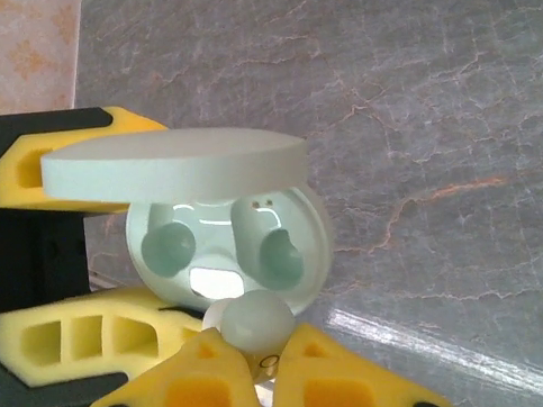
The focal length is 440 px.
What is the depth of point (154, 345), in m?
0.119
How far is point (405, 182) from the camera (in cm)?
36.7
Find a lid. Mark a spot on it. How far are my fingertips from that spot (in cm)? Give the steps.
Where the fingertips would meet: at (270, 353), depth ≈ 9.3 cm
Lid: at (180, 164), depth ≈ 7.5 cm
Ahead = object depth − fingertip depth = 7.5 − 9.3 = -1.8 cm
Right of the fingertips ≈ -1.6 cm
Down from the fingertips ≈ -3.9 cm
Straight-line distance = √(ahead² + right² + down²) = √((-1.8)² + (-1.6)² + (-3.9)²) = 4.6 cm
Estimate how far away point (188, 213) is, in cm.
11.8
